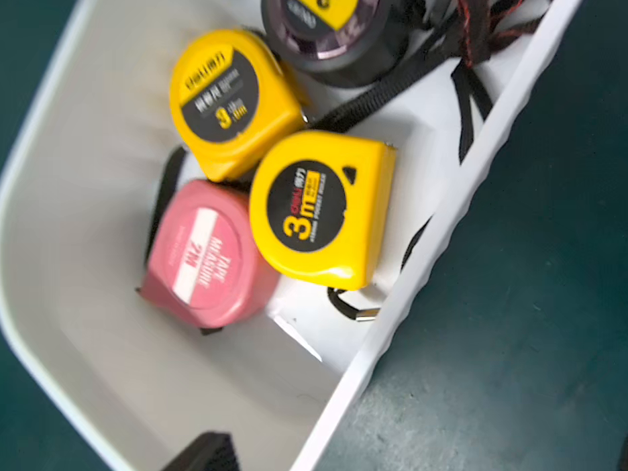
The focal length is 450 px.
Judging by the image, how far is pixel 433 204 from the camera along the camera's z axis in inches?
7.49

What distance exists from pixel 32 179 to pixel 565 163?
0.211m

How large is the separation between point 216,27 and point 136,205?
0.280 ft

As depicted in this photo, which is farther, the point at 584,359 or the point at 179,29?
the point at 179,29

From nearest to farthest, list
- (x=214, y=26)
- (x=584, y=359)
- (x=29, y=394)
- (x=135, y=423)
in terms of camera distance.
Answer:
(x=584, y=359) → (x=135, y=423) → (x=214, y=26) → (x=29, y=394)

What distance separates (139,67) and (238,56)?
0.129 ft

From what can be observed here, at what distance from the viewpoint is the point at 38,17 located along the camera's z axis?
32.0cm

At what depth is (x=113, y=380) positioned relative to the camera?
20.1 centimetres

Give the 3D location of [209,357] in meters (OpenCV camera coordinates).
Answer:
(-0.044, 0.052, 0.227)

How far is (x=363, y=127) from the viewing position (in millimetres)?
206

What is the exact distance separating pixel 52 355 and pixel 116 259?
0.047 metres

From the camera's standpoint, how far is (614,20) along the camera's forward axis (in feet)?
0.507

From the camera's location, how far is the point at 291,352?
221 millimetres

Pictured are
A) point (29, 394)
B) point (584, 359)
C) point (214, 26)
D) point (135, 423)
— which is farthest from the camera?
point (29, 394)

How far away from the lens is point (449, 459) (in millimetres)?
187

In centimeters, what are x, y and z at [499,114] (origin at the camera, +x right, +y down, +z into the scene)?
(5.2, -3.2, 11.7)

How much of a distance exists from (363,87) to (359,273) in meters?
0.075

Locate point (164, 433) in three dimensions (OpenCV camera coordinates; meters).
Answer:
(-0.052, 0.068, 0.189)

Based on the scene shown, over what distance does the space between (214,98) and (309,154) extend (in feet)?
0.166

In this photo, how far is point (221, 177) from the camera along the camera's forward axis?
214 mm

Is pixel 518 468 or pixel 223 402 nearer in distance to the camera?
pixel 518 468

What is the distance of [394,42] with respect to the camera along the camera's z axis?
0.173 metres

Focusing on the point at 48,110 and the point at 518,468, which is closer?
the point at 518,468
